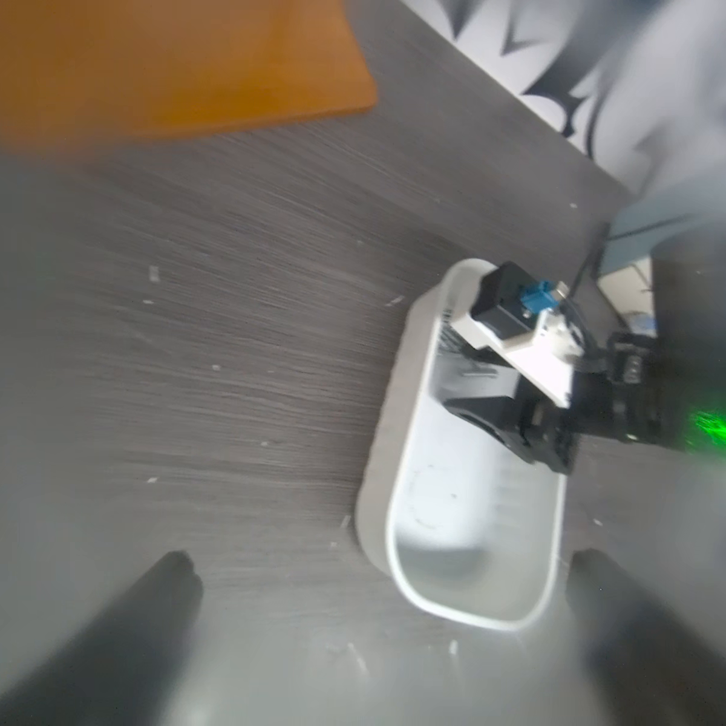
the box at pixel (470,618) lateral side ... right
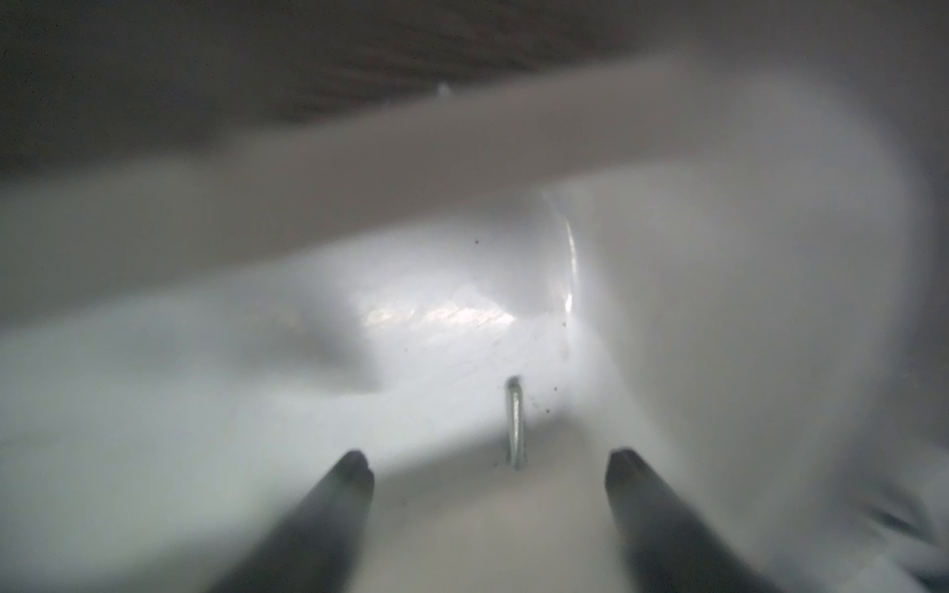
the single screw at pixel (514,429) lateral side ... right
